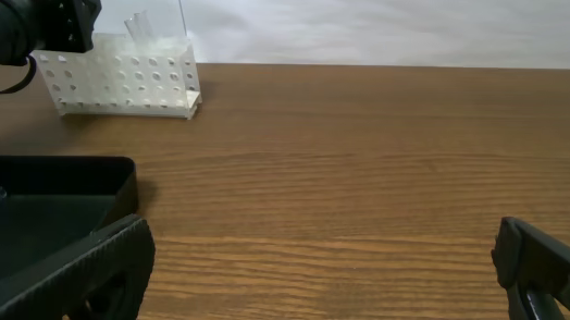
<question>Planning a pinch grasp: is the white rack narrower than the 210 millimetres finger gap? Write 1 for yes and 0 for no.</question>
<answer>1</answer>
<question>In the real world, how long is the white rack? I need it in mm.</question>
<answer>Estimated 189 millimetres.</answer>
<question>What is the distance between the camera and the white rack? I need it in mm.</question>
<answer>It's 444 millimetres away.</answer>
